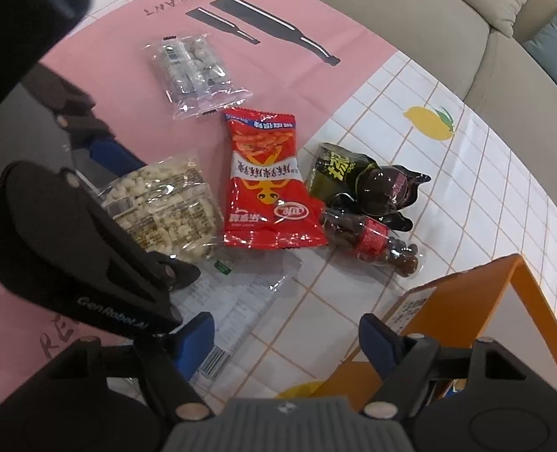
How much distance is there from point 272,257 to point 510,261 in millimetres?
149

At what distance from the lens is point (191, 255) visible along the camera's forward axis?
18.1 centimetres

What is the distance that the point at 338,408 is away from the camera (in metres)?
0.05

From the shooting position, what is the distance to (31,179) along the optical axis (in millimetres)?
87

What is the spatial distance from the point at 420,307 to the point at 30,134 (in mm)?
226

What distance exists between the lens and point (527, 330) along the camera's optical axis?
142 mm

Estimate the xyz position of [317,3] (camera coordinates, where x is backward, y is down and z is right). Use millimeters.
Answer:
(-370, -316, 52)

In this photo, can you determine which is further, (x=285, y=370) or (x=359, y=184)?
(x=359, y=184)

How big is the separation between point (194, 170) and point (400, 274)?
167 mm

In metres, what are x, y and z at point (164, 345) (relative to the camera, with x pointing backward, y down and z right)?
(-0.092, 0.038, -0.036)

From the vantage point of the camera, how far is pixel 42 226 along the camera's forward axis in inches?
3.08

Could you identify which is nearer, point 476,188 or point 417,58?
point 476,188

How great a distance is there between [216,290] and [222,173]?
0.09 metres

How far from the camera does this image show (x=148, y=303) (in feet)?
0.35

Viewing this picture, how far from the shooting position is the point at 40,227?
77mm

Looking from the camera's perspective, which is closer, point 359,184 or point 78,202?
point 78,202

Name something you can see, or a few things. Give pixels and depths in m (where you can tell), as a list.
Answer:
- flat clear wrapper (241, 314)
- grey sofa (421, 11): 0.447 m
- orange box (519, 297): 0.138 m

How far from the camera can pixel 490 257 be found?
276mm
